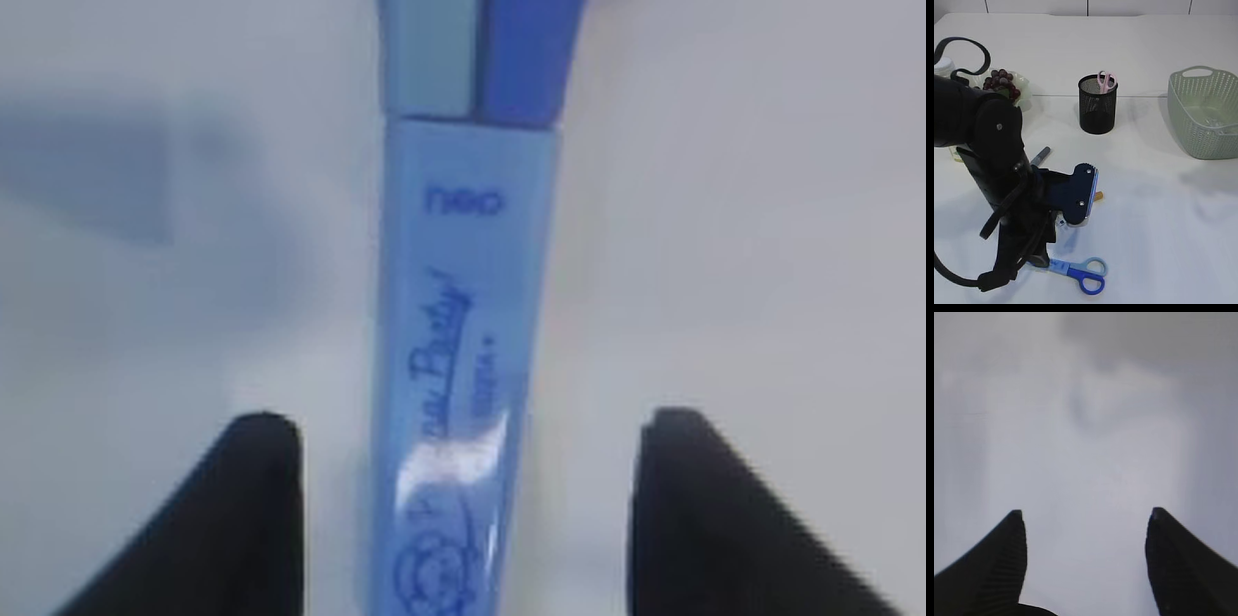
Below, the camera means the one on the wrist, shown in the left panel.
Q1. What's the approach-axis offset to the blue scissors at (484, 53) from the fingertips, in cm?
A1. About 4.4 centimetres

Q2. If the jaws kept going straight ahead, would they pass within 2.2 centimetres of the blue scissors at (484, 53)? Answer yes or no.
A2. No

